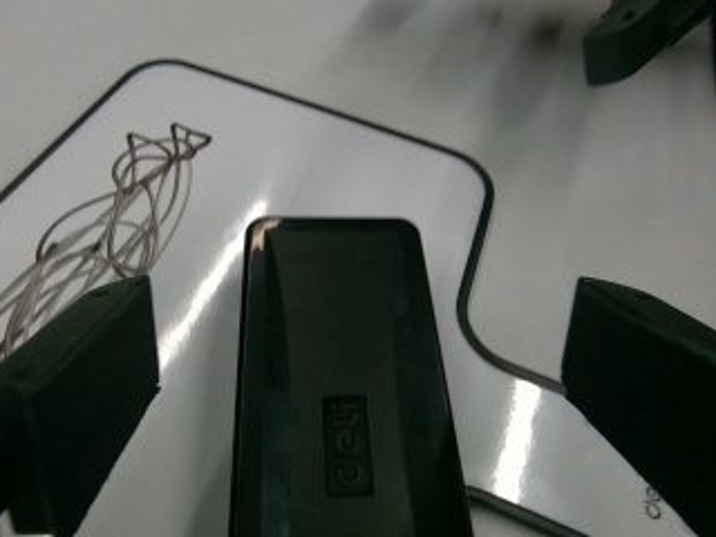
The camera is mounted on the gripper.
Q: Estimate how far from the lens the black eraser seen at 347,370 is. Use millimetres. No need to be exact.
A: 112 millimeters
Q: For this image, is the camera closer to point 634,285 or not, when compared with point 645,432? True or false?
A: false
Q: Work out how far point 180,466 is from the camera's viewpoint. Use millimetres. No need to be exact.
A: 124 millimeters
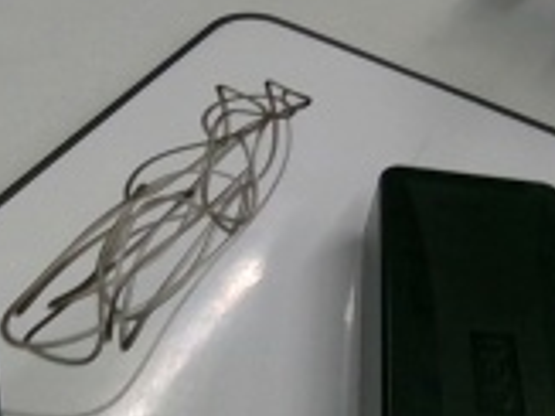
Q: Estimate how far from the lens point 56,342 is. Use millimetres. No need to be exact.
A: 181 millimeters
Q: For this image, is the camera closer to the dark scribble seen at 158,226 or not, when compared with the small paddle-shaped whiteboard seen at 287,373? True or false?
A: false
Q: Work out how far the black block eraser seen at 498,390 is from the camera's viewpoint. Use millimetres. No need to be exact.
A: 147 millimeters
